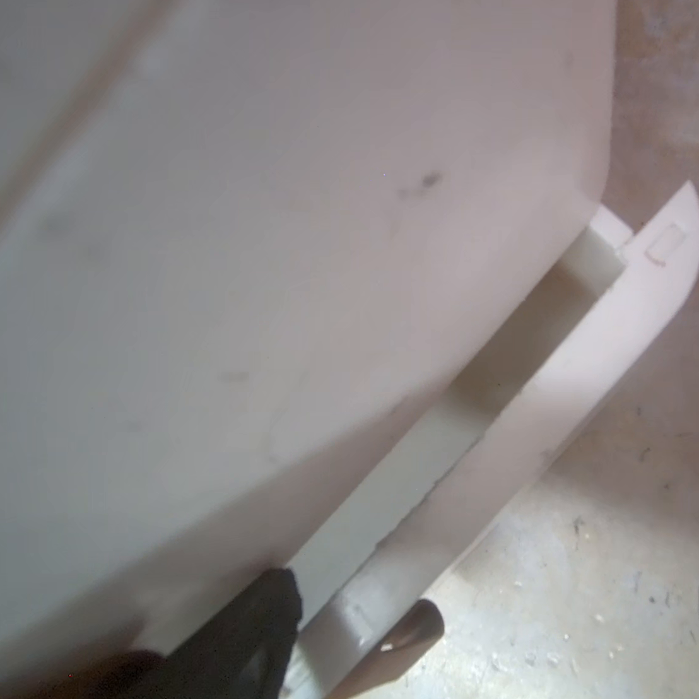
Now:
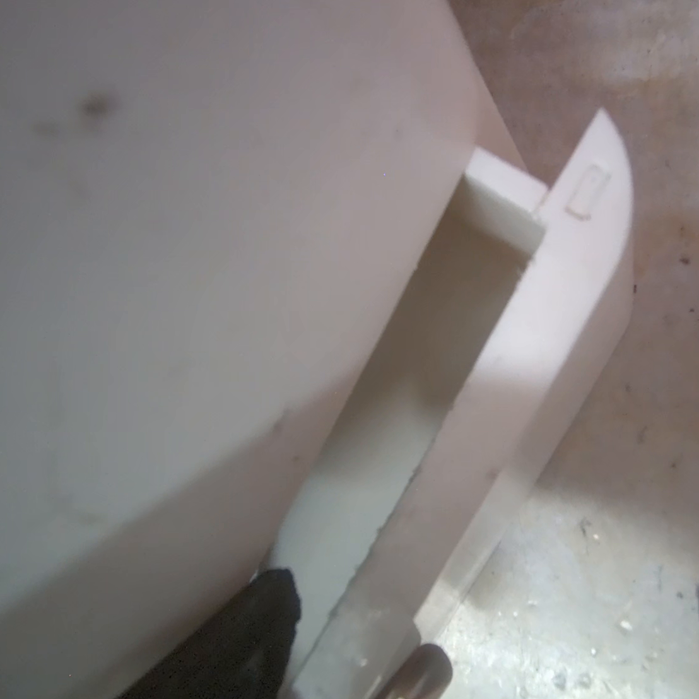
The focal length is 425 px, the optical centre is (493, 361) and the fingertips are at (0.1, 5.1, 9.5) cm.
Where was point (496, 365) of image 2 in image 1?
[563, 369]
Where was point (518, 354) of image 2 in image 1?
[582, 363]
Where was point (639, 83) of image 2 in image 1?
[697, 148]
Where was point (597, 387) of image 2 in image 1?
[612, 404]
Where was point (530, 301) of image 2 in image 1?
[601, 322]
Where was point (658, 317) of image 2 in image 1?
[677, 355]
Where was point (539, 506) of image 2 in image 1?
[540, 499]
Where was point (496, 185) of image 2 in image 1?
[596, 226]
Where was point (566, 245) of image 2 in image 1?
[640, 283]
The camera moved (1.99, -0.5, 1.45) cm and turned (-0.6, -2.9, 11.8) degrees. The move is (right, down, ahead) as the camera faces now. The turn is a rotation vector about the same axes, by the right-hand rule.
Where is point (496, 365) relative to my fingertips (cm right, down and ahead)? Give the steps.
In image 1: (563, 369)
Lens distortion: small
With the camera's turn undone = (563, 369) rotated by (0.6, 2.9, -11.8) degrees = (585, 348)
Shift in x = 585 - 496 = 89 px
Pixels from centre = 585 - 493 = 92 px
Depth = (focal length × move right - pixels from centre × move ahead) / shift = (425 × 1.99 - 92 × 1.45) / 89 = (845.75 - 133.4) / 89 = 712.35 / 89 = 8.0 cm
Right of the camera = (x - centre x) × depth / focal length = (496 - 493) × 8.0 / 425 = 0.1 cm
Down from the camera = (y - centre y) × depth / focal length = (365 - 361) × 8.0 / 425 = 0.1 cm
From the fingertips = (right, down, depth) - fingertips = (0.1, 0.1, 8.0) - (0.1, 5.1, 9.5) = (0.0, -5.0, -1.5) cm
Would closing now pinch that exact spot? no
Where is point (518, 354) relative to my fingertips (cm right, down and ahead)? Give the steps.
In image 1: (582, 363)
Lens distortion: small
With the camera's turn undone = (582, 363) rotated by (0.6, 2.9, -11.8) degrees = (603, 338)
Shift in x = 603 - 518 = 85 px
Pixels from centre = 603 - 493 = 110 px
Depth = (focal length × move right - pixels from centre × move ahead) / shift = (425 × 1.99 - 110 × 1.45) / 85 = (845.75 - 159.5) / 85 = 686.25 / 85 = 8.1 cm
Right of the camera = (x - centre x) × depth / focal length = (518 - 493) × 8.1 / 425 = 0.5 cm
Down from the camera = (y - centre y) × depth / focal length = (354 - 361) × 8.1 / 425 = -0.1 cm
From the fingertips = (right, down, depth) - fingertips = (0.5, -0.1, 8.1) - (0.1, 5.1, 9.5) = (0.4, -5.2, -1.4) cm
Would closing now pinch that exact spot? no
